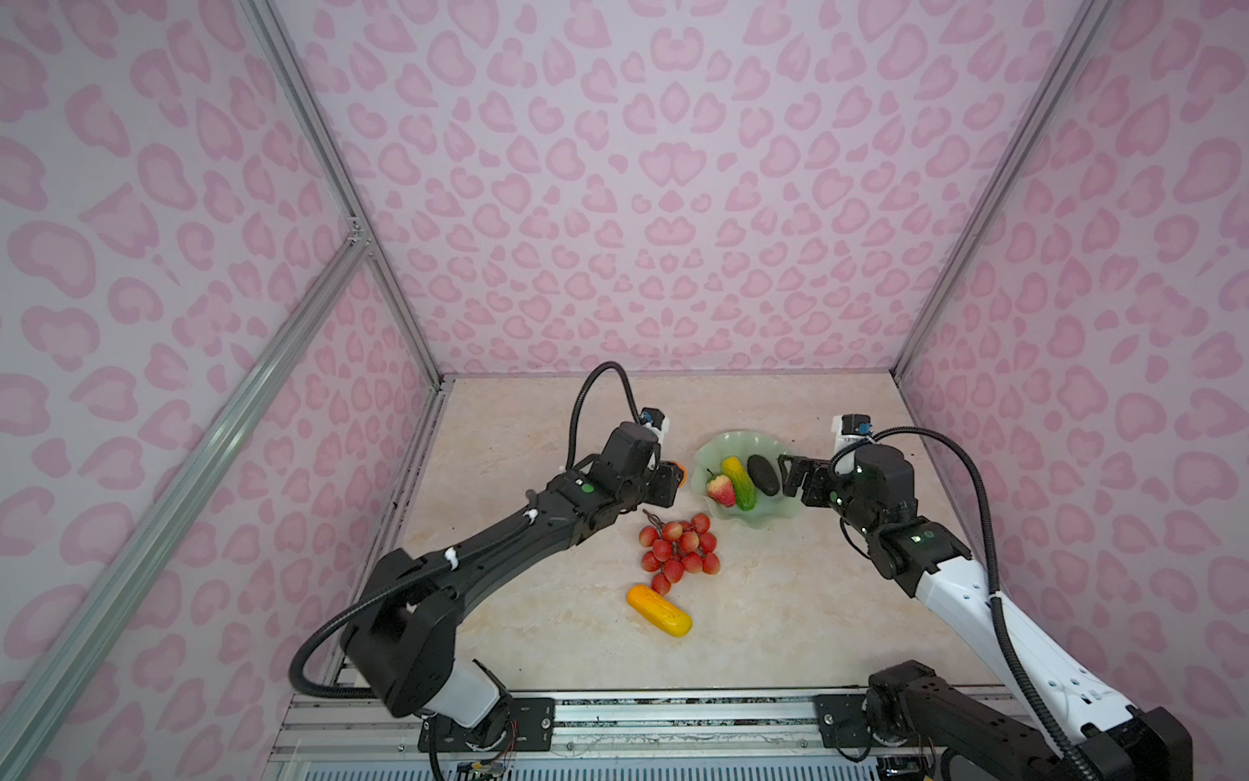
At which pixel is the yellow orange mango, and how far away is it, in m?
(658, 608), 0.829 m
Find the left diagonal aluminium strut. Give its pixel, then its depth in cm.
(146, 534), 53.1 cm
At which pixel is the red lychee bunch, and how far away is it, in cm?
(674, 549), 89.6 cm
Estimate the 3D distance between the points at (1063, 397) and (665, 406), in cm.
74.0
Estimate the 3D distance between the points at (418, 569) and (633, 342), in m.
0.840
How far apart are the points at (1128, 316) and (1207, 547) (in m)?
0.319
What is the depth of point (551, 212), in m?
0.955
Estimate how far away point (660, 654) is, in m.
0.821
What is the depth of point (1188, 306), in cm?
62.3
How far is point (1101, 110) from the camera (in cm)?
72.6
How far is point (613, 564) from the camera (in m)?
0.920
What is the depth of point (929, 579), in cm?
53.2
